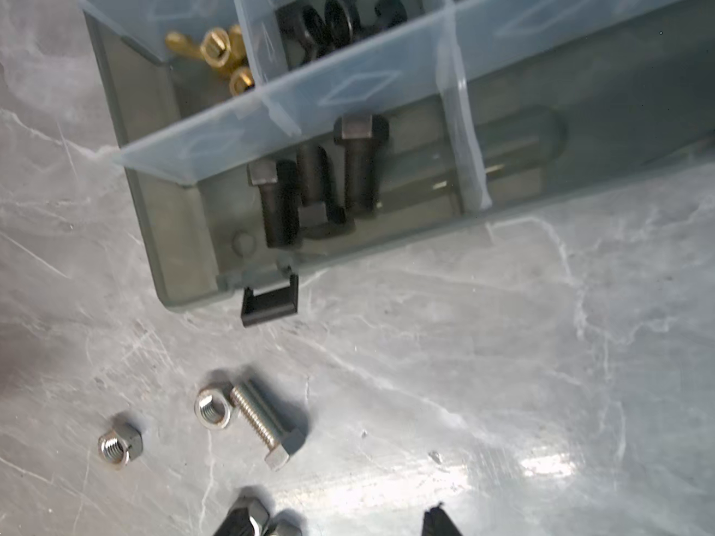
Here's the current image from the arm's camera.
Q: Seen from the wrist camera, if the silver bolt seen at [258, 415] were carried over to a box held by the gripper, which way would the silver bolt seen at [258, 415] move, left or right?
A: Right.
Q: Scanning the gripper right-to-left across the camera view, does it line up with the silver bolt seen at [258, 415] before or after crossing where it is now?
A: After.
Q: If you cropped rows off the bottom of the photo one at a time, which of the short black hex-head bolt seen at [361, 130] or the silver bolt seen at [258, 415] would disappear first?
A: The silver bolt.
